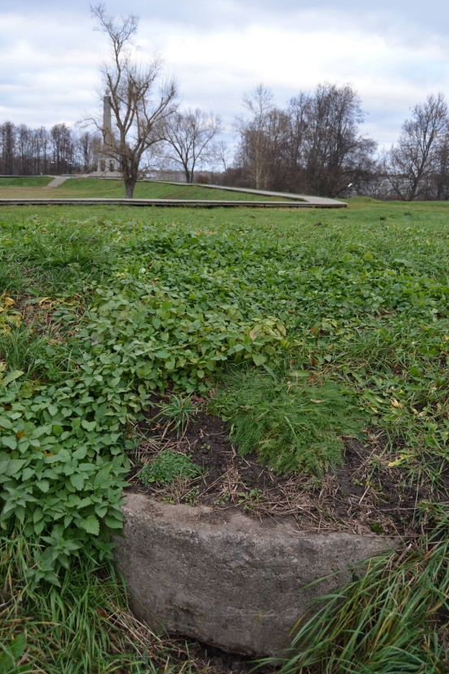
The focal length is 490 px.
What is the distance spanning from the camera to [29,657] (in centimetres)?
201

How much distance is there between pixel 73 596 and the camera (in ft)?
7.17

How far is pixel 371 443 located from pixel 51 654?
1.82m

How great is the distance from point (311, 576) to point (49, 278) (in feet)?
9.19

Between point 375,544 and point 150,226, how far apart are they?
14.3ft

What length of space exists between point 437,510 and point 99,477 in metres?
1.64

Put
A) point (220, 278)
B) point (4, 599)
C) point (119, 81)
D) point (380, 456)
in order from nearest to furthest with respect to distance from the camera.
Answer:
point (4, 599) → point (380, 456) → point (220, 278) → point (119, 81)

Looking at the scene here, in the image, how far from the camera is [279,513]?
238 cm

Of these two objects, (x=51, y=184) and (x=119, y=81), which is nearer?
(x=119, y=81)

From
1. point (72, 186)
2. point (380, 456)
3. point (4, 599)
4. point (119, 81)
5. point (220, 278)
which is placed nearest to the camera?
point (4, 599)

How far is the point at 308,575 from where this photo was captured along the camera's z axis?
221cm

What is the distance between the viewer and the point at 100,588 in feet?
7.63

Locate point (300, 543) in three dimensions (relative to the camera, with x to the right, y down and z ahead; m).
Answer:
(0.34, 0.94, 2.22)

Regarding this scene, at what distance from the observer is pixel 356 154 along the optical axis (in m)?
38.2

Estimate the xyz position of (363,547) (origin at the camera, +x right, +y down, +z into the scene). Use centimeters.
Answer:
(64, 97, 224)

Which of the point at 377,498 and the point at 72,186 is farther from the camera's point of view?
the point at 72,186

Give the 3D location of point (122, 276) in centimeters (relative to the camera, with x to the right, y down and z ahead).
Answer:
(-80, -47, 384)

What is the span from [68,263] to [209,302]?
1.21 metres

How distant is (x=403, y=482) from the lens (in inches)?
98.1

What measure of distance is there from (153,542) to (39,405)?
3.15ft

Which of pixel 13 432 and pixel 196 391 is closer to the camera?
pixel 13 432

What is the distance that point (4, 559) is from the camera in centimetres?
220

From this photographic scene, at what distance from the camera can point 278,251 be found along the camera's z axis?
4.88 m
